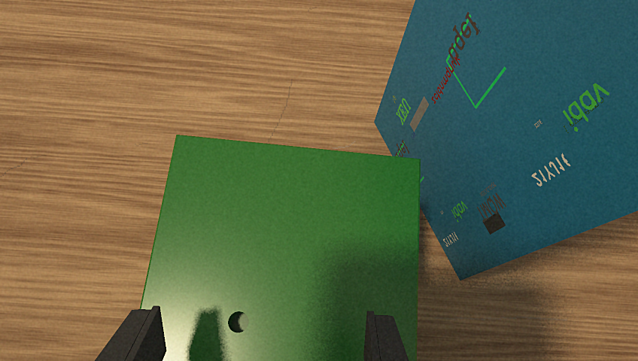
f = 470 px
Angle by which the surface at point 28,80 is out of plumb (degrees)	90
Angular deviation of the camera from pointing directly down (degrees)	19
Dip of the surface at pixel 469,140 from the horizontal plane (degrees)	90
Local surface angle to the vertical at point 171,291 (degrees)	90
